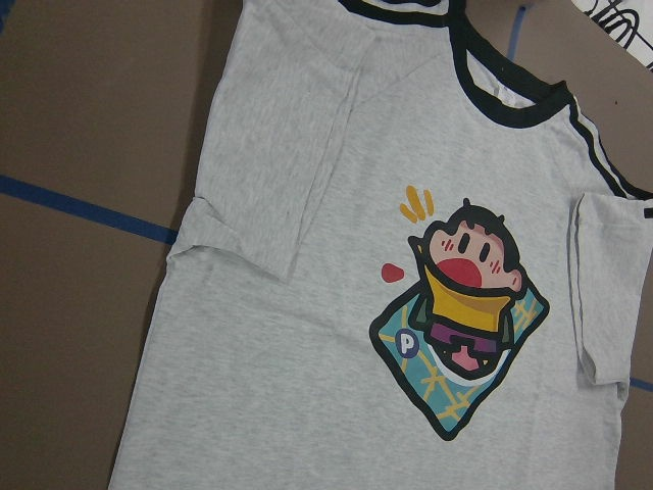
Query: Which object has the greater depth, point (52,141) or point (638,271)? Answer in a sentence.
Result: Of point (52,141) and point (638,271), the more remote from the camera is point (638,271).
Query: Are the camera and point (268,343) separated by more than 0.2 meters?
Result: Yep
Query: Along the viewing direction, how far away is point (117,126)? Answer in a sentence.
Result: Seen from the camera, point (117,126) lies at a depth of 0.302 meters.
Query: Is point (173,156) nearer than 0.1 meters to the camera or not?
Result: Nope
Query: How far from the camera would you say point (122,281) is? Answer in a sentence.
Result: The camera depth at point (122,281) is 0.297 meters.
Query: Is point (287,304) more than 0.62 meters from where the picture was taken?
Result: Nope
